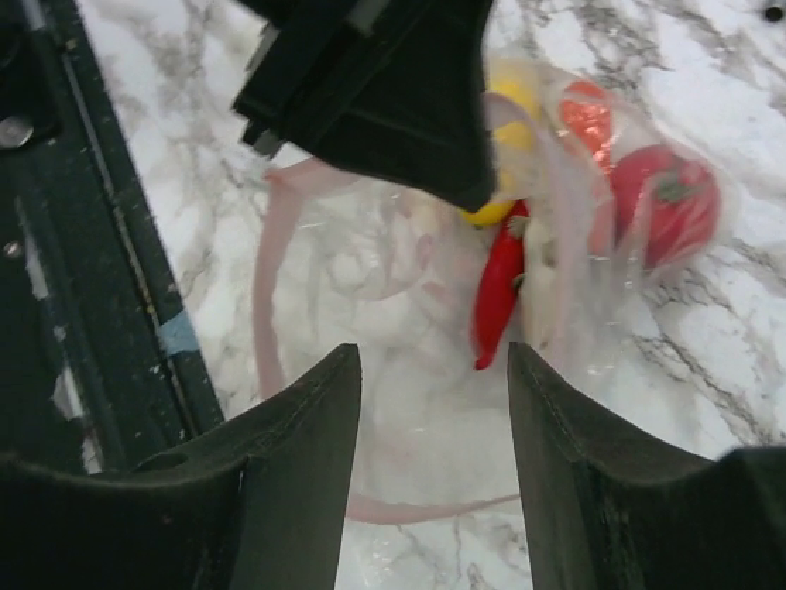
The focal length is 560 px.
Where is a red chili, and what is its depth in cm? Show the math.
Pixel: (497, 294)
Opposite edges: (478, 369), (520, 202)
Size in the image = √((520 − 478)² + (369 − 202)²) = 172 px
Physical size ≈ 11.5 cm
Depth = focal length × physical size ÷ size in the image = 560 × 11.5 ÷ 172 = 37.4 cm
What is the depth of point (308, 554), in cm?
9.2
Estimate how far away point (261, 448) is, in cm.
8.0
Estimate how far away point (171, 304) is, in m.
0.413
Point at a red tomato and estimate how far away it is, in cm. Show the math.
Pixel: (682, 208)
Opposite edges: (648, 147), (681, 258)
Size in the image = √((681 − 648)² + (258 − 147)²) = 116 px
Physical size ≈ 7.4 cm
Depth = focal length × physical size ÷ size in the image = 560 × 7.4 ÷ 116 = 35.7 cm
